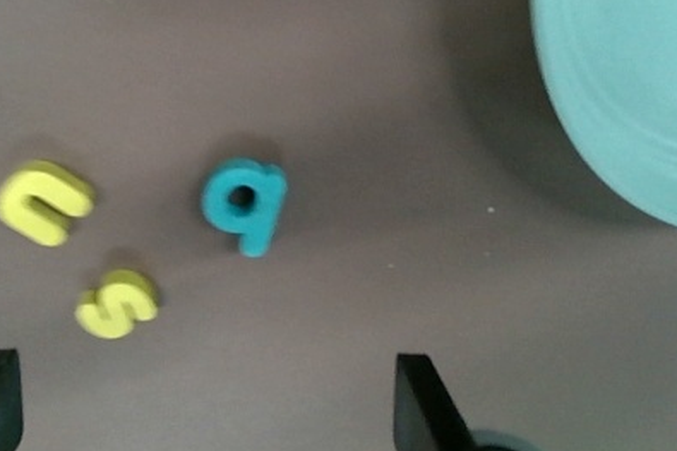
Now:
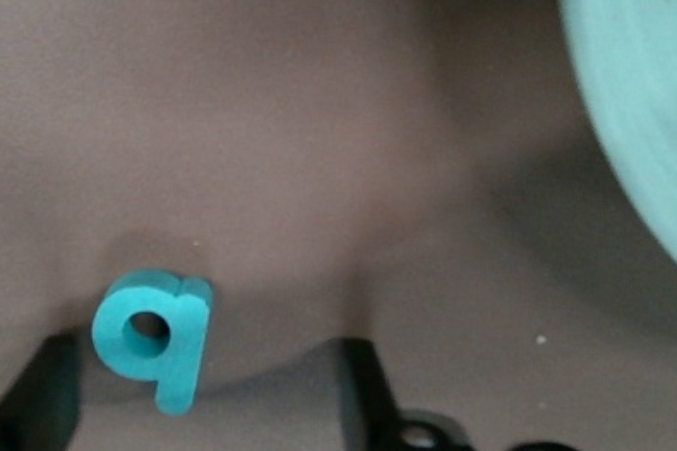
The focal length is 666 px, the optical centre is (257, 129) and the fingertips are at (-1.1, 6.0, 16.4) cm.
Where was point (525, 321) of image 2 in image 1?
[480, 196]
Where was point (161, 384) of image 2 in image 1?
[247, 236]
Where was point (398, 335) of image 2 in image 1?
[397, 204]
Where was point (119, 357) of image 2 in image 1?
[219, 217]
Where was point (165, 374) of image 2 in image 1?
[250, 228]
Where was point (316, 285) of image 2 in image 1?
[348, 167]
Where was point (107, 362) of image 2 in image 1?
[210, 220]
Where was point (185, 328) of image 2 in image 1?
[268, 197]
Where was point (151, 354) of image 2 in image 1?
[241, 214]
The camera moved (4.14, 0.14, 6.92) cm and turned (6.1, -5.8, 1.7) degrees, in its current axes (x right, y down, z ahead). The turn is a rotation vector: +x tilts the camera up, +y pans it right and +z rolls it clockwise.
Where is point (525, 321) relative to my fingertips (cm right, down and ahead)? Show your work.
Same point in image 1: (480, 196)
Lens distortion: small
Corrected for the turn = (480, 196) rotated by (-6.1, 5.8, -1.7) degrees = (566, 265)
Parallax in y = 265 − 321 = -56 px
Pixels from centre = 265 − 129 = 136 px
Depth = (focal length × move down − pixels from centre × move ahead) / parallax = (666 × 0.14 − 136 × 6.92) / (-56) = (93.24 − 941.12) / (-56) = -847.88 / (-56) = 15.1 cm
Right of the camera = (x − centre x) × depth / focal length = (525 − 257) × 15.1 / 666 = 6.1 cm
Down from the camera = (y − centre y) × depth / focal length = (321 − 129) × 15.1 / 666 = 4.4 cm
Offset = (right, down, depth) − fingertips = (6.1, 4.4, 15.1) − (-1.1, 6.0, 16.4) = (7.2, -1.6, -1.3) cm
If I closed now, would that point be between the fingertips? no
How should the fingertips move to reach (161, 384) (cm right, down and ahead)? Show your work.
Same point in image 1: (247, 236)
Lens distortion: small
Corrected for the turn = (247, 236) rotated by (-6.1, 5.8, -1.7) degrees = (320, 310)
Parallax in x = 320 − 161 = 159 px
Pixels from centre = 320 − 257 = 63 px
Depth = (focal length × move right − pixels from centre × move ahead) / parallax = (666 × 4.14 − 63 × 6.92) / 159 = (2757.24 − 435.96) / 159 = 2321.28 / 159 = 14.6 cm
Right of the camera = (x − centre x) × depth / focal length = (161 − 257) × 14.6 / 666 = -2.1 cm
Down from the camera = (y − centre y) × depth / focal length = (384 − 129) × 14.6 / 666 = 5.6 cm
Offset = (right, down, depth) − fingertips = (-2.1, 5.6, 14.6) − (-1.1, 6.0, 16.4) = (-1.0, -0.4, -1.8) cm
If I closed now, would that point be between the fingertips? yes
